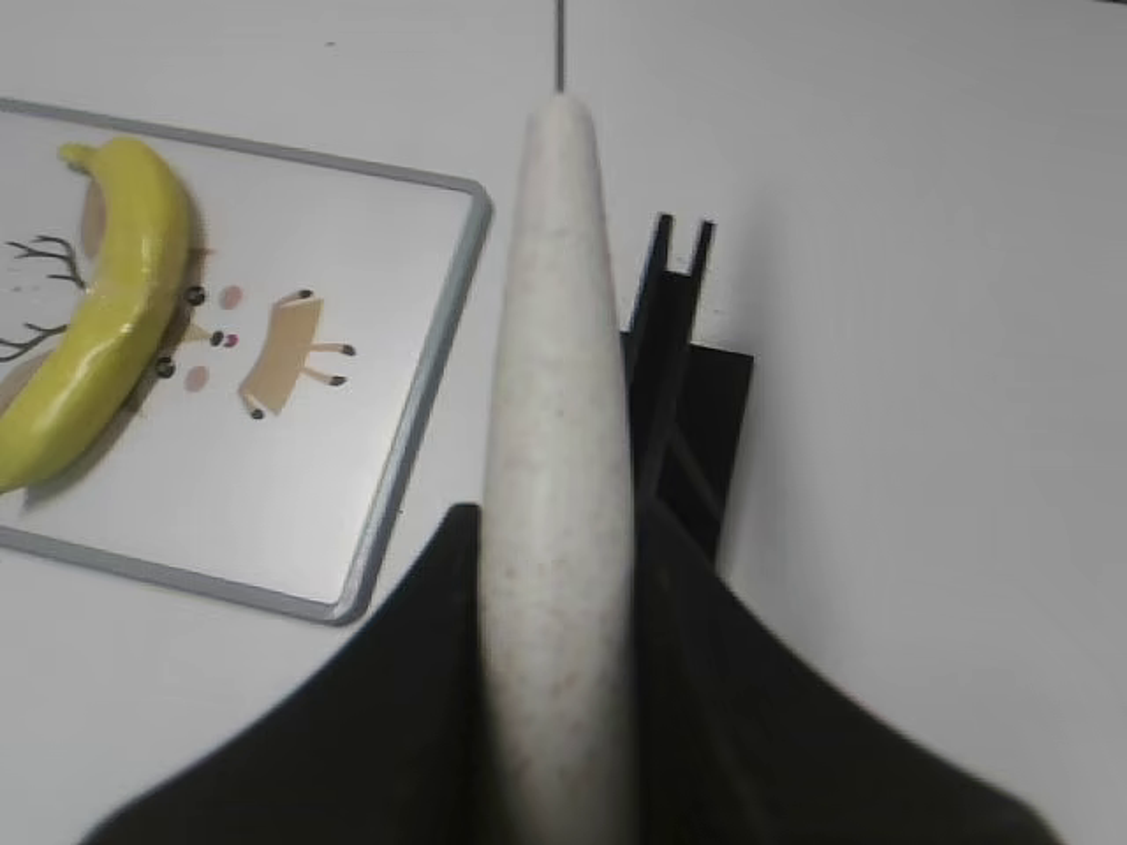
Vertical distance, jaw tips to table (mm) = 258
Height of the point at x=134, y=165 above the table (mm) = 35
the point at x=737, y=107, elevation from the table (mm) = 0
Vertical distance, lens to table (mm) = 381
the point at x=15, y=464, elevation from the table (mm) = 31
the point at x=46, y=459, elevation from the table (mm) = 27
